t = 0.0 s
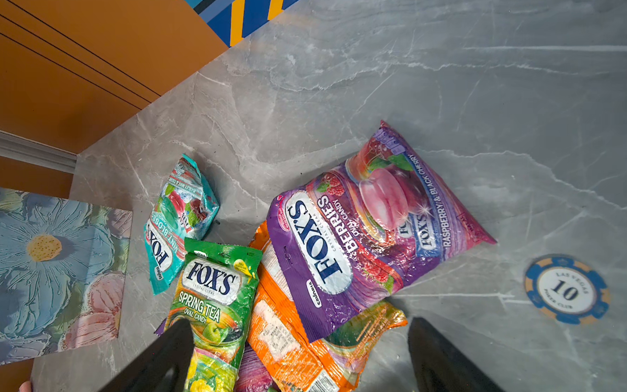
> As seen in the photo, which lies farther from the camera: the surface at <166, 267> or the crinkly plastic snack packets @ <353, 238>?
The surface at <166, 267>
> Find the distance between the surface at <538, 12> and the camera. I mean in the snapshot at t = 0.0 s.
Approximately 0.220 meters
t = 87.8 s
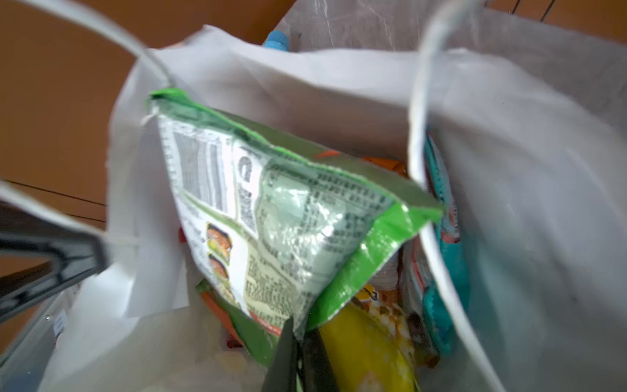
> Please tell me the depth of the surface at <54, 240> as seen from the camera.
Approximately 0.082 meters
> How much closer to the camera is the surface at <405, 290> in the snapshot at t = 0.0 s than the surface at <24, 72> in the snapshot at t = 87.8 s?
0.077 meters
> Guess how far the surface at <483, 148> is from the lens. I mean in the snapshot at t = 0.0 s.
Approximately 0.214 meters
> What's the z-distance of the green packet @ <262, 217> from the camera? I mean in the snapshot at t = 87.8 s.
Approximately 0.091 meters
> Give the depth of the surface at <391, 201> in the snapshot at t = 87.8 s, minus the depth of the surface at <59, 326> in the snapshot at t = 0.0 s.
-0.251 meters
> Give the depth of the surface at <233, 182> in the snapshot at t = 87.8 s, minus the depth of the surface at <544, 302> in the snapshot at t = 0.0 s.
-0.081 meters
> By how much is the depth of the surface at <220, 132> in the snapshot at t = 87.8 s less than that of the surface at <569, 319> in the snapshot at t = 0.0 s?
0.076 meters
